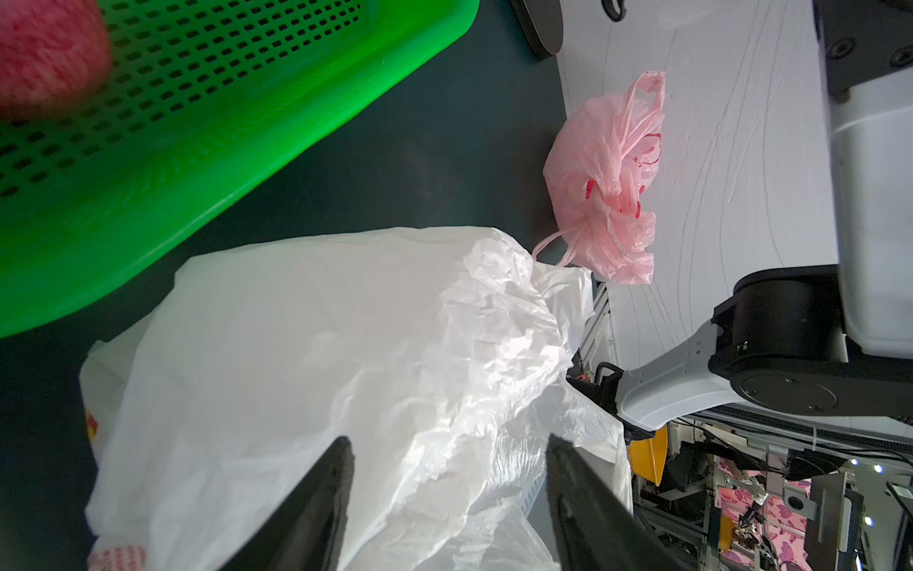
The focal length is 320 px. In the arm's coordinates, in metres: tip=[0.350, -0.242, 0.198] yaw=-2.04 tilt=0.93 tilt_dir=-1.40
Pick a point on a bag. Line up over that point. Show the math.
Bag: pixel (600, 169)
Where the gripper would land: (257, 363)
Gap right in the image ≈ 0.356 m
Gap up in the image ≈ 0.191 m
Image right, in the arm's axes = (cos(yaw), sin(yaw)) = (cos(-2.04), sin(-2.04)) = (-0.452, -0.892)
Image up, in the arm's axes = (-sin(yaw), cos(yaw)) = (0.892, -0.452)
Move = gap right * image right + gap up * image up = 0.356 * (-0.452, -0.892) + 0.191 * (0.892, -0.452) = (0.009, -0.404) m
Target = tip + move = (0.350, -0.242) + (0.009, -0.404) = (0.359, -0.646) m
Distance to move = sqrt(0.009^2 + (-0.404)^2) = 0.404 m
Lined up to begin with (within 0.02 m)? 0.404 >= 0.02, so no
